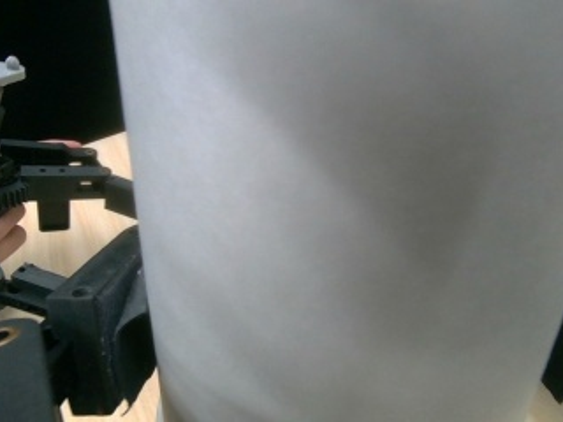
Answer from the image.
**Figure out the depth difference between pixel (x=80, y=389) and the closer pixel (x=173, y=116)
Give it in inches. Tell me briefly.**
Compared with pixel (x=173, y=116), pixel (x=80, y=389) is farther from the lens by 0.8 inches.

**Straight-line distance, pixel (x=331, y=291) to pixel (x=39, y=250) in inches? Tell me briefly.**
The distance of pixel (x=331, y=291) from pixel (x=39, y=250) is about 13.4 inches.

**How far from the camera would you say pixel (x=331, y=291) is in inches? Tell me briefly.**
Relative to the camera, pixel (x=331, y=291) sits at a depth of 2.0 inches.

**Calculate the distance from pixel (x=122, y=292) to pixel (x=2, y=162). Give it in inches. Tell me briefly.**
The estimated distance from pixel (x=2, y=162) to pixel (x=122, y=292) is 7.4 inches.

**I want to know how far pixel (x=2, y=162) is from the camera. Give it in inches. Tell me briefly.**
The camera is separated from pixel (x=2, y=162) by 8.2 inches.

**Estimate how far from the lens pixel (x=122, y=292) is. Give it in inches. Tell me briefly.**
The camera sees pixel (x=122, y=292) at a depth of 2.8 inches.

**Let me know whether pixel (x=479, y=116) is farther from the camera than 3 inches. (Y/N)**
N.

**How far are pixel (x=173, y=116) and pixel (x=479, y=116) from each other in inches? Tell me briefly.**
The estimated distance from pixel (x=479, y=116) to pixel (x=173, y=116) is 1.4 inches.

